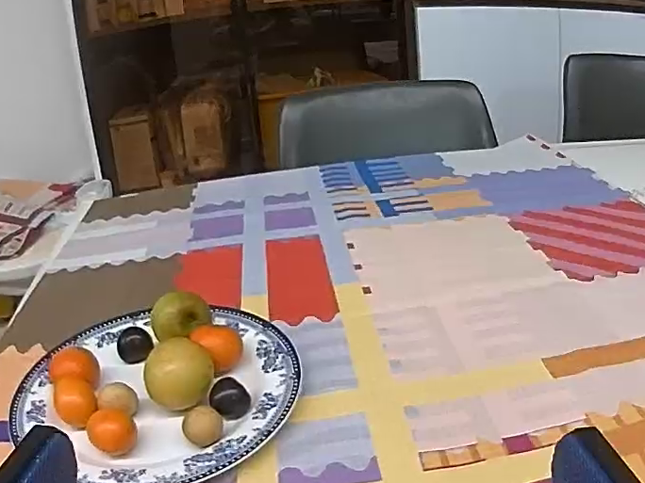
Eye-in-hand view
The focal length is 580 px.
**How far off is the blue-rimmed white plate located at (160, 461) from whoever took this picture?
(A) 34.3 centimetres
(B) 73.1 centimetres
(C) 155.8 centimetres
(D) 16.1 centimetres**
(A) 34.3 centimetres

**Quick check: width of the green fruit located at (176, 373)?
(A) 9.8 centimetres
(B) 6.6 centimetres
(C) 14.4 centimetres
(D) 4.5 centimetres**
(D) 4.5 centimetres

